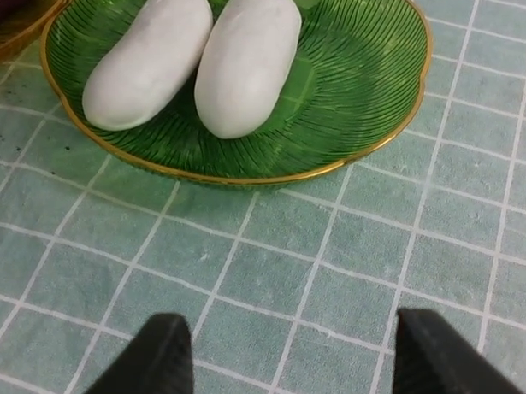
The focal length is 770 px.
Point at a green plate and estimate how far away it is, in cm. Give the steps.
Pixel: (353, 90)
Edges: (61, 12), (420, 101)
Apparent size = √((420 - 61)² + (101 - 12)²) = 370 px
Physical size ≈ 24.7 cm
Depth = focal length · physical size / apparent size = 770 · 24.7 / 370 = 51.4 cm
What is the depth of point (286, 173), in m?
0.478
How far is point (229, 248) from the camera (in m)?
0.451
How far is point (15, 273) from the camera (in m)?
0.431
